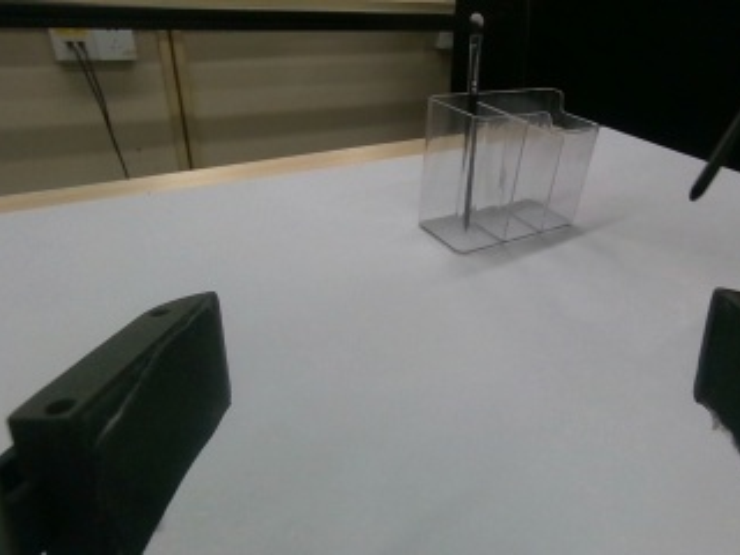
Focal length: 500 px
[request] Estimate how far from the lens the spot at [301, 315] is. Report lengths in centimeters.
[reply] 29.8 cm
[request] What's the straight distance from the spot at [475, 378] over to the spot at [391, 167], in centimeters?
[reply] 30.1 cm
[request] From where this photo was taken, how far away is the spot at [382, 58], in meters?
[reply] 1.649 m
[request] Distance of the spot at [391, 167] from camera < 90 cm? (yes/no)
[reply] yes
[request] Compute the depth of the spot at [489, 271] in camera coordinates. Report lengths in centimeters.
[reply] 34.6 cm
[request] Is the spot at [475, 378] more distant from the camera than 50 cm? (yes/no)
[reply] no
